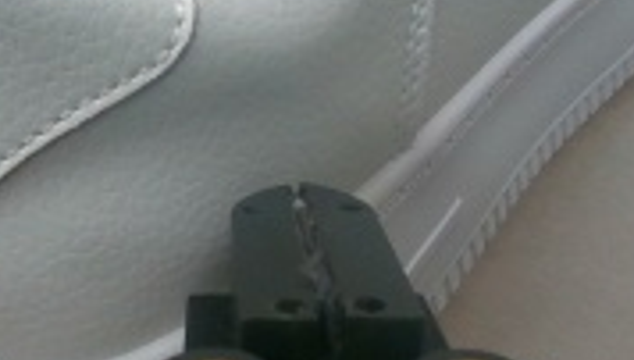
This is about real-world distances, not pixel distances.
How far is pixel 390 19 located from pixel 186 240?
0.049 m

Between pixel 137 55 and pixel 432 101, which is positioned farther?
pixel 432 101

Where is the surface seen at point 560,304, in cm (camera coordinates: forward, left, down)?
(14.4, -4.3, 2.3)

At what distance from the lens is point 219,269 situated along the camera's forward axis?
0.099 meters

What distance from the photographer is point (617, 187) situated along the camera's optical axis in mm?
169

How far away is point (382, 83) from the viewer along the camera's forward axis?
10.8 cm

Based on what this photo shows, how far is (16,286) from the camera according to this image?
0.091 metres

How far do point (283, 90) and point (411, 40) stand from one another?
2.8 centimetres

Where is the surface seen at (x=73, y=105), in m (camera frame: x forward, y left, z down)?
(0.086, 0.028, -0.008)

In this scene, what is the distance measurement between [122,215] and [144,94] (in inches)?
0.58

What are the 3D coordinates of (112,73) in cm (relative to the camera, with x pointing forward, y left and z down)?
(8.6, 2.3, -1.2)

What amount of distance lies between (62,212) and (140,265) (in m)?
0.012

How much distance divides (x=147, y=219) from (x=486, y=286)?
83 millimetres

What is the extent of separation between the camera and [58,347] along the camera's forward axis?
0.096 metres

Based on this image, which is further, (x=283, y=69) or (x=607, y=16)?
(x=607, y=16)

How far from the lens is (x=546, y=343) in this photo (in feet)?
0.448

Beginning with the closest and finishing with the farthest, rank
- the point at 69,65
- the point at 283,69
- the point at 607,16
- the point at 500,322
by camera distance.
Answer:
the point at 69,65 < the point at 283,69 < the point at 500,322 < the point at 607,16

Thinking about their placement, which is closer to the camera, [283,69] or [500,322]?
[283,69]

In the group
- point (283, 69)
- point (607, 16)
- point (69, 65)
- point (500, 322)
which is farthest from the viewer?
point (607, 16)

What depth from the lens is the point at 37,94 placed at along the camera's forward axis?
0.084 metres

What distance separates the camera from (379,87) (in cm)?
10.8

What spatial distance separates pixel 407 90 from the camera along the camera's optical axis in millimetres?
112

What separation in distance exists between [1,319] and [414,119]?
64mm
